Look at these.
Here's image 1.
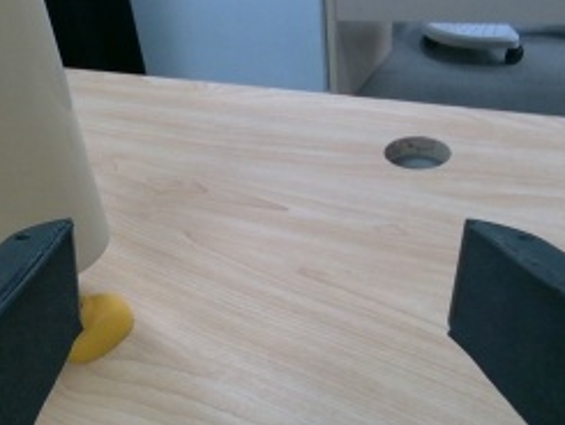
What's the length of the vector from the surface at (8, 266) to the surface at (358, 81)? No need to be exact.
roughly 72 inches
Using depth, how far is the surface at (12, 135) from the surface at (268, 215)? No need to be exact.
roughly 8 inches
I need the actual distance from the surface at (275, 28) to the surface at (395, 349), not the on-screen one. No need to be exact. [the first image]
roughly 59 inches
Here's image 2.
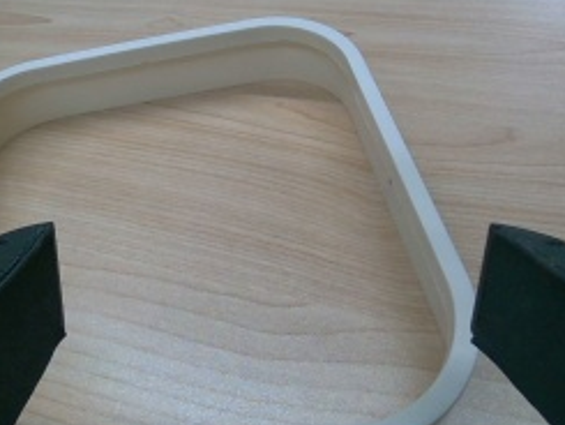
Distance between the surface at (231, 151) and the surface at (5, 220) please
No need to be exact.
roughly 4 inches
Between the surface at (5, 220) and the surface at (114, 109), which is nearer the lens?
the surface at (5, 220)
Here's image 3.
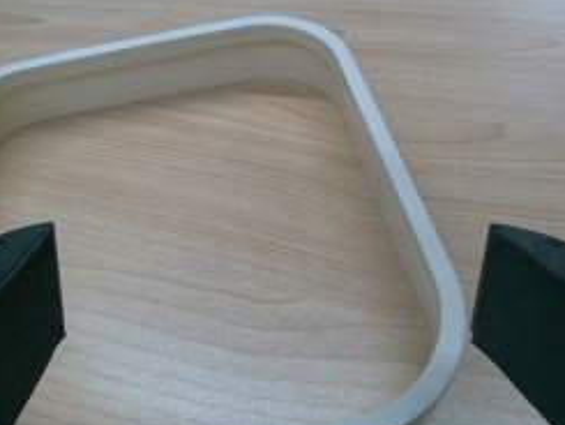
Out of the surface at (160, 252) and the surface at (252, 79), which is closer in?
the surface at (160, 252)
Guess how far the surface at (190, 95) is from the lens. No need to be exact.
roughly 9 inches
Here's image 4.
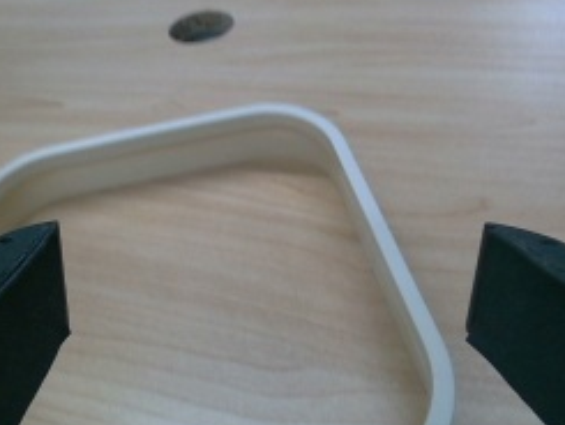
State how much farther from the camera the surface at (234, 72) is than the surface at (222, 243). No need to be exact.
roughly 4 inches
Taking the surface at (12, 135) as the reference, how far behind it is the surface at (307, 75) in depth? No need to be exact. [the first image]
roughly 59 inches
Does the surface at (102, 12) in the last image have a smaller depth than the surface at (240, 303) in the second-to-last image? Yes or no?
no
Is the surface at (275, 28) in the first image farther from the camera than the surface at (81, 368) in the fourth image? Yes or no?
yes
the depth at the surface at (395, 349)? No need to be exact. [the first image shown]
roughly 10 inches
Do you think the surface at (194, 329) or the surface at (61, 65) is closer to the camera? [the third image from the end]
the surface at (194, 329)
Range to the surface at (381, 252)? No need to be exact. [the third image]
roughly 7 inches
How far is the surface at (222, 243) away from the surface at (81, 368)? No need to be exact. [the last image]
roughly 3 inches
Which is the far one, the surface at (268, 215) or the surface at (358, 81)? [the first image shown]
the surface at (358, 81)
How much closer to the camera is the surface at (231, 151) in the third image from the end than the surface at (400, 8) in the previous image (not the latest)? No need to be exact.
2 inches
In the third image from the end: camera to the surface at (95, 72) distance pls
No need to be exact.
roughly 8 inches
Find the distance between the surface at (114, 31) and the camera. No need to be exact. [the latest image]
roughly 15 inches
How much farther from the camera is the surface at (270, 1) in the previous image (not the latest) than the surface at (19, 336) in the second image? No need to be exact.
8 inches
